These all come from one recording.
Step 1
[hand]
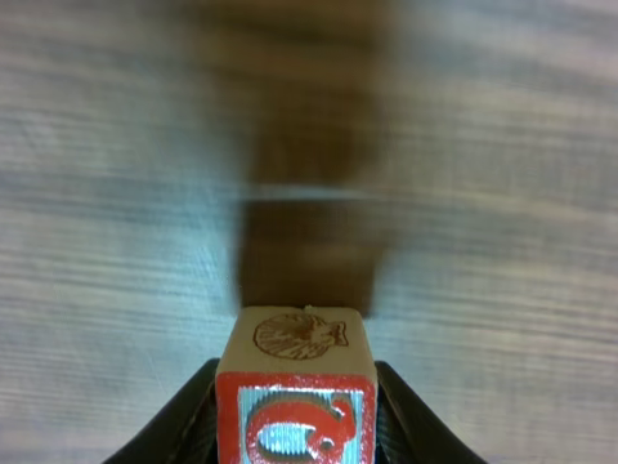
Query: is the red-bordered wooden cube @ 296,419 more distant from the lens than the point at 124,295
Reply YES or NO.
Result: NO
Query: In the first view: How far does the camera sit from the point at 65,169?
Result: 86 mm
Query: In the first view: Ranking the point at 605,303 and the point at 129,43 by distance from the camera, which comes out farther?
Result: the point at 605,303
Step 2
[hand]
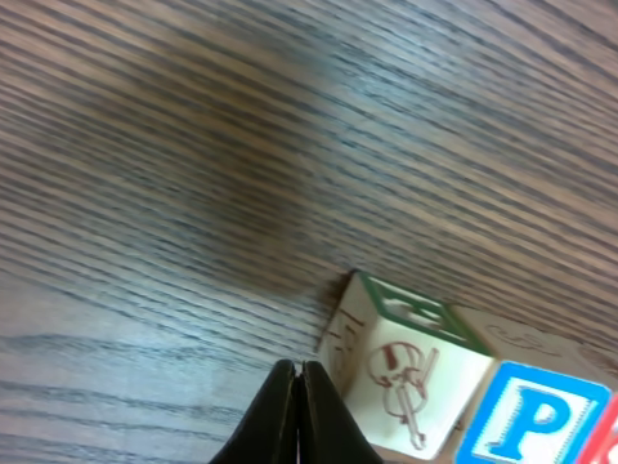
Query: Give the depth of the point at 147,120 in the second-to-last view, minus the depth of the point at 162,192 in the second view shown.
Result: -28 mm
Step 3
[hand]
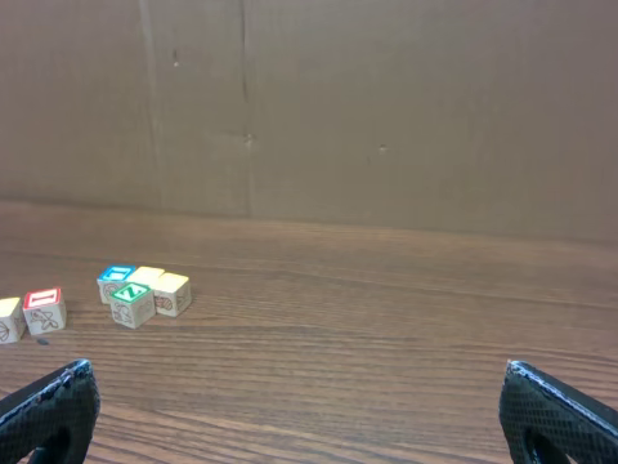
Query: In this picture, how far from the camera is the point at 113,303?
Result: 400 mm
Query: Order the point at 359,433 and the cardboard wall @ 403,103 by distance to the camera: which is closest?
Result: the point at 359,433
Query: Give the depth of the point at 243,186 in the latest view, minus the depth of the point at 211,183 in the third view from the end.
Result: 545 mm
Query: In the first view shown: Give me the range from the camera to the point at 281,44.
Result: 74 mm
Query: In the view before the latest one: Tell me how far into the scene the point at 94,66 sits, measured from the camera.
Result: 100 mm
